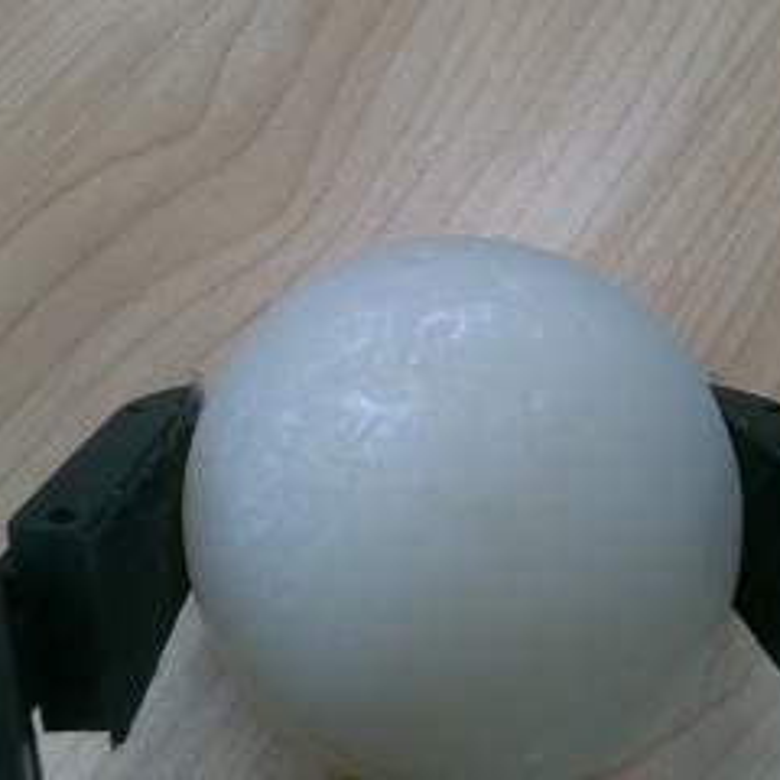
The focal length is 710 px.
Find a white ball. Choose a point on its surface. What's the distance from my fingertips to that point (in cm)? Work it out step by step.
Where the fingertips would meet: pixel (434, 437), depth ≈ 11.4 cm
White ball: pixel (463, 511), depth ≈ 6.8 cm
Ahead = object depth − fingertip depth = 6.8 − 11.4 = -4.6 cm
Right of the fingertips ≈ -0.1 cm
Down from the fingertips ≈ 0.4 cm
Straight-line distance = √(ahead² + right² + down²) = √((-4.6)² + (-0.1)² + 0.4²) = 4.6 cm
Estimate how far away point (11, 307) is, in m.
0.12
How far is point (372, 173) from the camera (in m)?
0.13
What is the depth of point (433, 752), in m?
0.07
